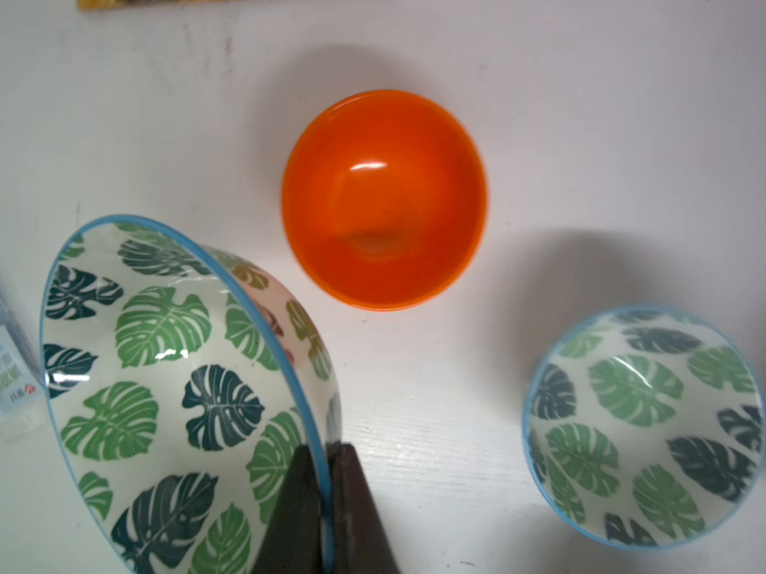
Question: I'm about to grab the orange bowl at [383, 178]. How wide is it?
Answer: It measures about 11 cm.

